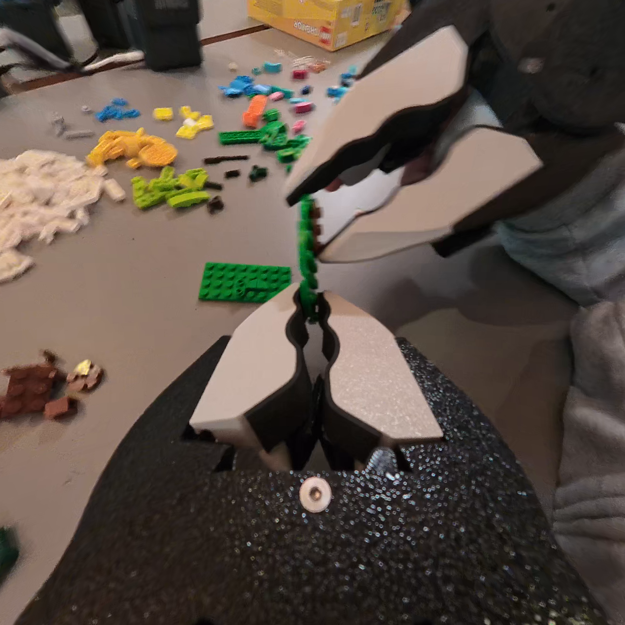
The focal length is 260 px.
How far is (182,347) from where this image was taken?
167 mm

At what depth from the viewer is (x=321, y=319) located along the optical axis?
0.124 metres

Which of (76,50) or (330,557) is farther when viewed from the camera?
(76,50)

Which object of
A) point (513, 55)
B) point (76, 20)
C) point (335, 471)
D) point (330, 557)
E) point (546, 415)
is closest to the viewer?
point (330, 557)

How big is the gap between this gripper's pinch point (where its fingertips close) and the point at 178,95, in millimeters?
349

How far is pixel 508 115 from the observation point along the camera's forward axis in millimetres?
110

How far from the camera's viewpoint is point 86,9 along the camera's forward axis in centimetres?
32.5

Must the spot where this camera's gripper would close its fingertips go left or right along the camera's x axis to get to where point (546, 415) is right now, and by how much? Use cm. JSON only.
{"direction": "right", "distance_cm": 15.3}

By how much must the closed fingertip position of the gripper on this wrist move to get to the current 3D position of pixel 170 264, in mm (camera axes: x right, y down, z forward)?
(-107, -26, 53)

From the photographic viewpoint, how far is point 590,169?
3.96 inches

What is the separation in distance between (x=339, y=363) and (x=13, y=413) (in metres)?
0.166

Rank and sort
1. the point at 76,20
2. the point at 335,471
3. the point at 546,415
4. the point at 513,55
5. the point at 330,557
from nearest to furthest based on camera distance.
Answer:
1. the point at 330,557
2. the point at 513,55
3. the point at 335,471
4. the point at 546,415
5. the point at 76,20

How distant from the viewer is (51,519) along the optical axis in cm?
11.9

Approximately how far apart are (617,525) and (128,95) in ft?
1.694

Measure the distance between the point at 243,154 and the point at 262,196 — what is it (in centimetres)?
6.9

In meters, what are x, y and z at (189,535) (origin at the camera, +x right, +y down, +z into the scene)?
(-0.021, 0.037, 0.044)

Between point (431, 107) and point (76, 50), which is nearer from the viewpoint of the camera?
point (431, 107)

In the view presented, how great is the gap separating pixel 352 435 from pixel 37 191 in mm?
285

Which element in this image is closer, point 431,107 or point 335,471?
point 431,107

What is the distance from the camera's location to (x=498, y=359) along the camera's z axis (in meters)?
0.190

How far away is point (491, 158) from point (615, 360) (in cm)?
13.1

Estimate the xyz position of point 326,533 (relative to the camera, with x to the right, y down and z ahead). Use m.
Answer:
(0.002, 0.037, 0.044)

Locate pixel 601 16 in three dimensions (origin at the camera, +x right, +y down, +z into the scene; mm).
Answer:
(107, -110, 97)

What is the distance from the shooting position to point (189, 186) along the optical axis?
0.233 meters

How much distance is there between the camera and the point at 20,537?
11.5 cm

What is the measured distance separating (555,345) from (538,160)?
6.47 inches

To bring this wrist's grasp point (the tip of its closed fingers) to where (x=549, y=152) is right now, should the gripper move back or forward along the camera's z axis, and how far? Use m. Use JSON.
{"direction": "back", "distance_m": 0.041}
